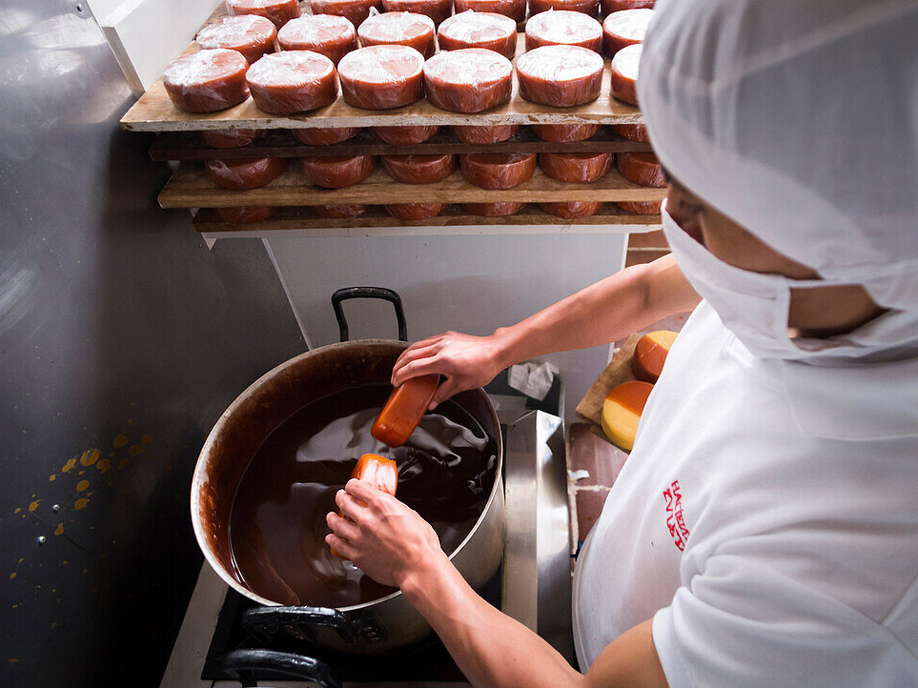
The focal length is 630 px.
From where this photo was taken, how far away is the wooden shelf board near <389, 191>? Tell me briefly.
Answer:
About 901 millimeters.
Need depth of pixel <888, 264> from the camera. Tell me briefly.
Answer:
About 364 millimeters from the camera.
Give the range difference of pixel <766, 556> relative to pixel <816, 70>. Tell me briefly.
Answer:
Pixel <766, 556> is farther by 82 millimeters.
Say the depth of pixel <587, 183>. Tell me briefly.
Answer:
About 879 millimeters.
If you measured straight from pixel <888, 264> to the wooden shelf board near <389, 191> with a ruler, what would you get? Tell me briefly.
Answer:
About 646 millimeters, straight-line.
